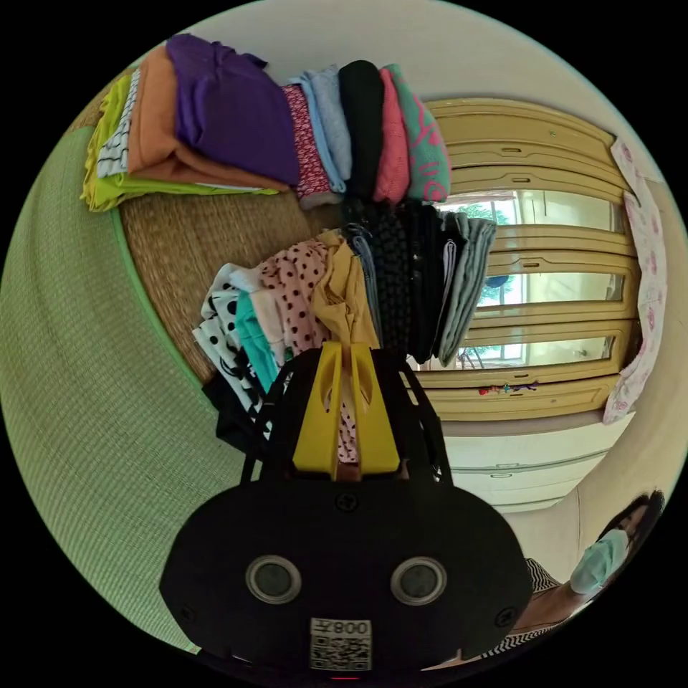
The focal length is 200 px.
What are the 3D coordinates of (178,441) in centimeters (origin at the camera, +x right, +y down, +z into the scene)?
(-16.1, 8.8, 13.8)

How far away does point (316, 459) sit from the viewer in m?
0.06

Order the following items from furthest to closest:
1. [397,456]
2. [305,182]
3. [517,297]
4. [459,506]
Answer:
[517,297], [305,182], [397,456], [459,506]

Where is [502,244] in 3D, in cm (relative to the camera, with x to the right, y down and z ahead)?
(70.9, -48.0, 68.2)

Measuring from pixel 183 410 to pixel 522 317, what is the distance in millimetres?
1284

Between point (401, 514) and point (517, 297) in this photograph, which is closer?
point (401, 514)

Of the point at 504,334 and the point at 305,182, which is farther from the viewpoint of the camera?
the point at 504,334

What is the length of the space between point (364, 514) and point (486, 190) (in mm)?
1049

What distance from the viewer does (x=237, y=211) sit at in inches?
8.96

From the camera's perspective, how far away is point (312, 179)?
0.29m

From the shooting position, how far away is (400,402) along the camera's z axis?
8.4cm

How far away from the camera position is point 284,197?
0.30 meters

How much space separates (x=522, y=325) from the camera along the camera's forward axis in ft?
2.72

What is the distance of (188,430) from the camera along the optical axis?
150 mm

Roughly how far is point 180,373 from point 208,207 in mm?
211

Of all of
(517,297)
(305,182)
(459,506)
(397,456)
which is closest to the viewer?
(459,506)

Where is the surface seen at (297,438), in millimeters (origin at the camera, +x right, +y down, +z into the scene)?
(-19, 33, 69)

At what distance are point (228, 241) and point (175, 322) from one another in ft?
0.46

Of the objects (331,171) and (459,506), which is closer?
(459,506)

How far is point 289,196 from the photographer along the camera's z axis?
12.30 inches

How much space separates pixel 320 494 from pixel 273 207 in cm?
39.0

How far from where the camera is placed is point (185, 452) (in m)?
0.14
